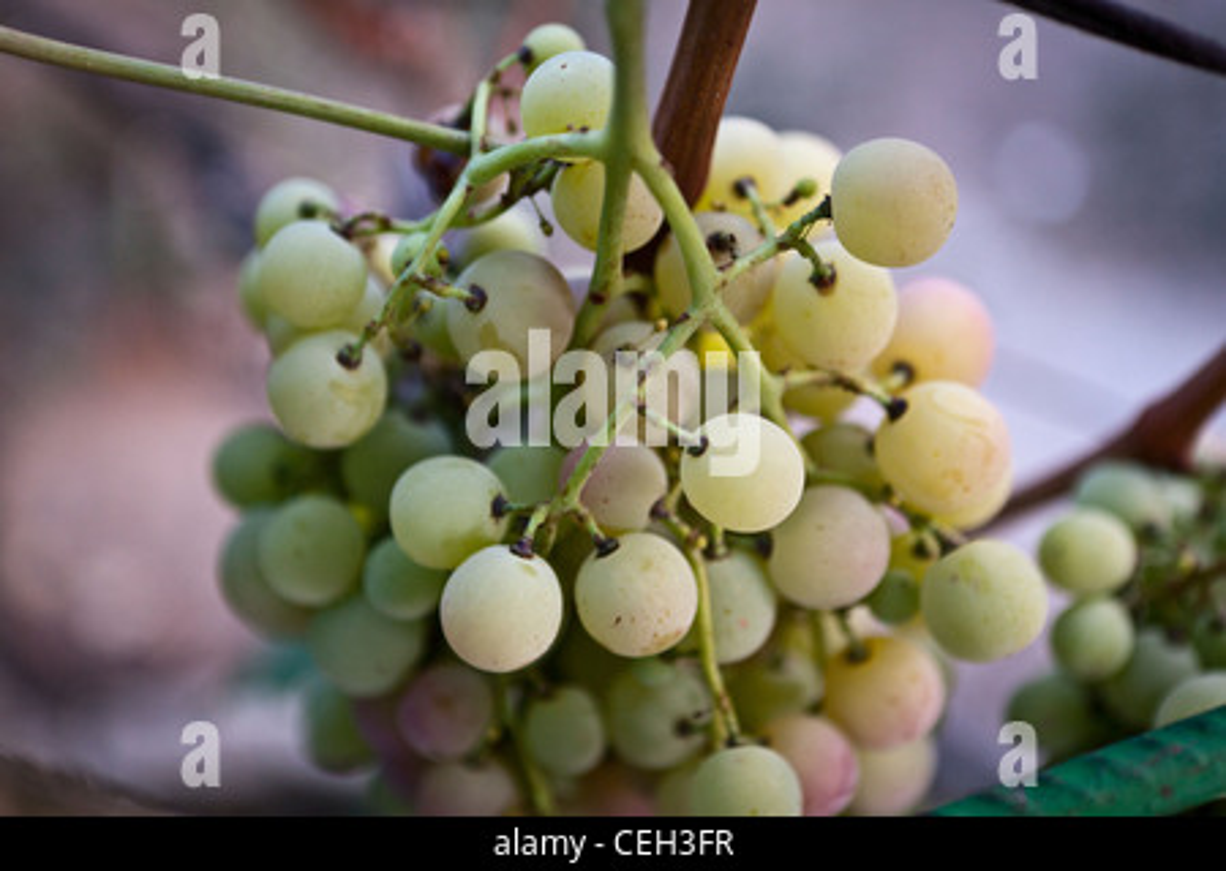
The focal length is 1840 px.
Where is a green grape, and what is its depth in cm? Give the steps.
Location: (946, 450)
Edge pixels: (911, 390), (979, 510)
Size in pixels = sqrt((979 - 911)**2 + (510 - 390)**2) = 138 px
Real size ~ 1.8 cm
Depth = focal length * real size / size in pixels = 1840 * 1.8 / 138 = 24.0 cm
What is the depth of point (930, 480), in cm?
23.6
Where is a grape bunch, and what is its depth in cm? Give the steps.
Location: (622, 466)
Edge pixels: (271, 385), (1039, 572)
Size in pixels = sqrt((1039 - 271)**2 + (572 - 385)**2) = 790 px
Real size ~ 10.3 cm
Depth = focal length * real size / size in pixels = 1840 * 10.3 / 790 = 24.0 cm
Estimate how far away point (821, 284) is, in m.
0.23
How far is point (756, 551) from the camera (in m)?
0.24
